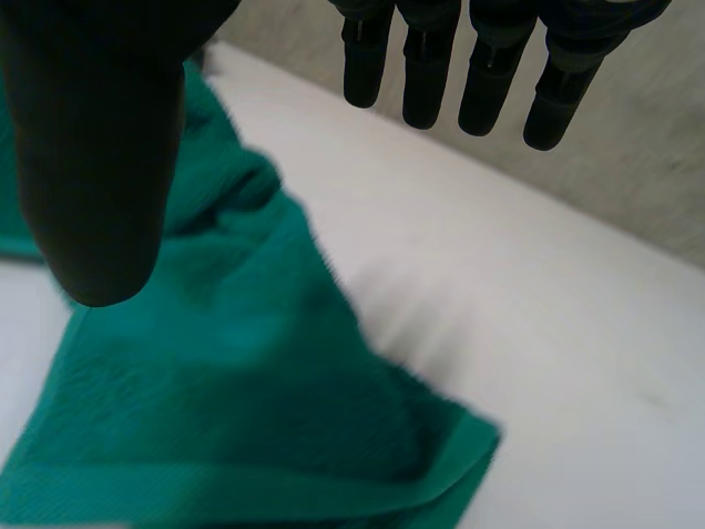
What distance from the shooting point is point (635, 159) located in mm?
593

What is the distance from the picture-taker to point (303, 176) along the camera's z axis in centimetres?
43.9

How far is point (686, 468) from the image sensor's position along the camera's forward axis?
0.898 feet

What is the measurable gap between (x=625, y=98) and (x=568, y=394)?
46.5 cm

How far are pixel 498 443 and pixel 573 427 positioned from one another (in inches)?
2.55

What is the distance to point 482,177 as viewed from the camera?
2.064ft

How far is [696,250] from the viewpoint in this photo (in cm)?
60.2

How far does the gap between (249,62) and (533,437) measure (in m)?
0.729

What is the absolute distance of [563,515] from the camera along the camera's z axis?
22.1 cm

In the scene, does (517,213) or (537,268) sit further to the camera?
(517,213)

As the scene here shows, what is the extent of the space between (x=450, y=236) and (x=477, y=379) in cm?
18.4

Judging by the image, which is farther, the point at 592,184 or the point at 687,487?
the point at 592,184

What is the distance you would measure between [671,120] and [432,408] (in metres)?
0.555

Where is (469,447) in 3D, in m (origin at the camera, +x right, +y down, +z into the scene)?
(0.061, 0.095, 0.227)

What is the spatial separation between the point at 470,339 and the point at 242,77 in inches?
21.64

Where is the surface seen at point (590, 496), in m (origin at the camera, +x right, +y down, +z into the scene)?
(0.128, 0.125, 0.235)

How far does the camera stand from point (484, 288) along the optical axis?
0.372 meters

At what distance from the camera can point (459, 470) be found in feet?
0.710

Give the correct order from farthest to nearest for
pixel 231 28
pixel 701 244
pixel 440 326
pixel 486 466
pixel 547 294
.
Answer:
pixel 231 28, pixel 701 244, pixel 547 294, pixel 440 326, pixel 486 466

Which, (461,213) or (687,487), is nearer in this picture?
(687,487)

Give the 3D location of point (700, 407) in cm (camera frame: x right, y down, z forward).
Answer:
(26.3, 10.8, 33.0)

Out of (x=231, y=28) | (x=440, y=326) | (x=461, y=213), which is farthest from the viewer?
(x=231, y=28)

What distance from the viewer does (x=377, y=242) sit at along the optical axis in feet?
1.244
